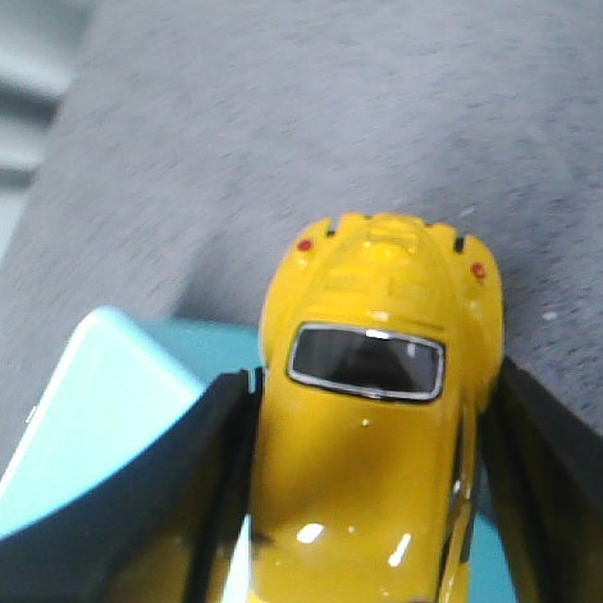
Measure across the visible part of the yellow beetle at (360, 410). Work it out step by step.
Real size ≈ 3.7 cm
Endpoints: (262, 405), (477, 417)
Size in pixels = √((477 - 262)² + (417 - 405)²) = 215 px
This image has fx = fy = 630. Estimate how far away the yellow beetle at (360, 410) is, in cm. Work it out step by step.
Depth = focal length × real size / size in pixels = 630 × 3.7 / 215 = 10.8 cm
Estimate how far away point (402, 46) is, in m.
0.319
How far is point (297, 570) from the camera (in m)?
0.100
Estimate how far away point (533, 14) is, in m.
0.290
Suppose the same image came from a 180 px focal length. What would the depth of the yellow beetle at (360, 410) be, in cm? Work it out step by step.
Depth = focal length × real size / size in pixels = 180 × 3.7 / 215 = 3.1 cm
